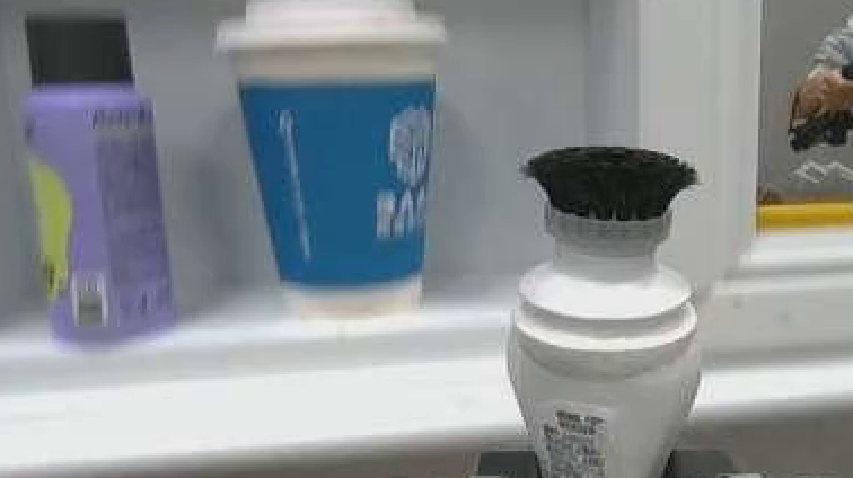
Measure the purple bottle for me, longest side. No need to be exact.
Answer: 12 cm
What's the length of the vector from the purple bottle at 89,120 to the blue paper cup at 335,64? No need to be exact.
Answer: 9 cm
